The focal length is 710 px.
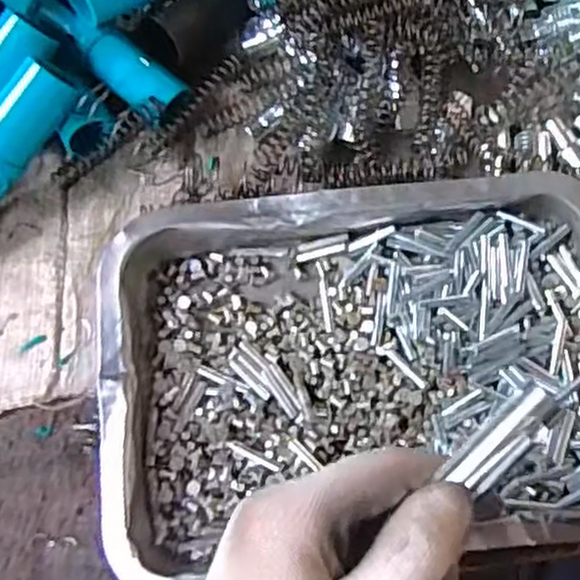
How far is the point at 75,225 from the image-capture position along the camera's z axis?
0.429 metres

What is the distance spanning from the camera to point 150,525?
0.356 m

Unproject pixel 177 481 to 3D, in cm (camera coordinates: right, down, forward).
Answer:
(-5.1, 9.2, 36.1)

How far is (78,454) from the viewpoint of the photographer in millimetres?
383

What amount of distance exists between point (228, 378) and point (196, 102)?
0.165m

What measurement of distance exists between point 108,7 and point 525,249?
26.4cm

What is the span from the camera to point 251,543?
22.8 cm

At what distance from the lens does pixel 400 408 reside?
1.152 feet

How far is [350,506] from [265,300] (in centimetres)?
16.6

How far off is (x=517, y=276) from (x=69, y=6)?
292mm

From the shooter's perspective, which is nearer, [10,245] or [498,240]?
[498,240]

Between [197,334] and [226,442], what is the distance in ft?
0.188

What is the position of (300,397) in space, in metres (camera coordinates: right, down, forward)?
(0.008, 0.054, 0.366)

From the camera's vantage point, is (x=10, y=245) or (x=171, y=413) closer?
(x=171, y=413)

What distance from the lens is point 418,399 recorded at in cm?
34.9

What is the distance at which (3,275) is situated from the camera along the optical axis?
0.428m

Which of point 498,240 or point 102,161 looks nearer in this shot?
point 498,240

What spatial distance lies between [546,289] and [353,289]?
0.334 ft

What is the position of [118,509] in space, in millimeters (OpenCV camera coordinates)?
(-74, 99, 346)

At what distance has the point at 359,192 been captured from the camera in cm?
36.4

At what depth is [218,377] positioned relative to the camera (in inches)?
14.80
